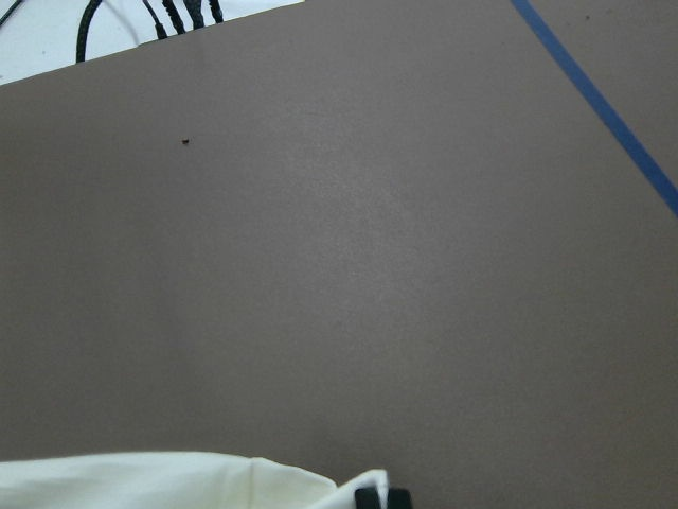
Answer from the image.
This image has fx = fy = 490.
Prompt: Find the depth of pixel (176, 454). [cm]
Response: 19.1

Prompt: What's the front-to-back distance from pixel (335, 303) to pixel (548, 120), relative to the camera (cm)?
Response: 4.4

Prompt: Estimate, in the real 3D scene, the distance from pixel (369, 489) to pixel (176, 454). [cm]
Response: 8.2

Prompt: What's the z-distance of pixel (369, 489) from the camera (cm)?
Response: 15.5

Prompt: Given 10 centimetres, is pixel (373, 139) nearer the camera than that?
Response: No

